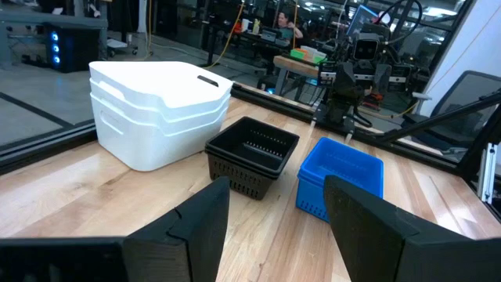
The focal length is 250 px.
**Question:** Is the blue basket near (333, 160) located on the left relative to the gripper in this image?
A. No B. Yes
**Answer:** A. No

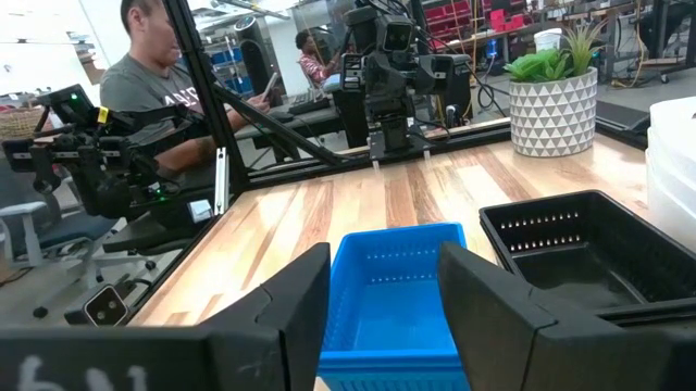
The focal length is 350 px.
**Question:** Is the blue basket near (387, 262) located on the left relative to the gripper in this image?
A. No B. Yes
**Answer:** A. No

